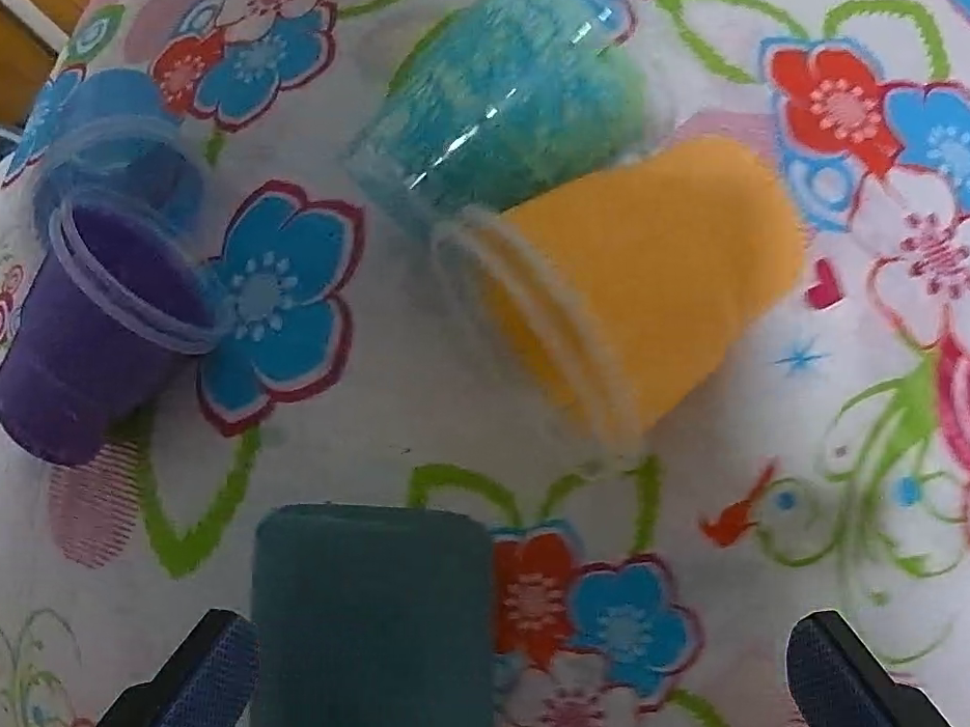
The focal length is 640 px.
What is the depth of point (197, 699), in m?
0.086
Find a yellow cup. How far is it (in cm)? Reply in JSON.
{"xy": [630, 285], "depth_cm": 13.1}
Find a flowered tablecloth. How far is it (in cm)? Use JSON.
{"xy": [888, 451], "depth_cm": 17.7}
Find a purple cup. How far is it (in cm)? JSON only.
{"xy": [102, 338], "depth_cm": 16.1}
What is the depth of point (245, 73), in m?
0.241
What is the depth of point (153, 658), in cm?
19.9
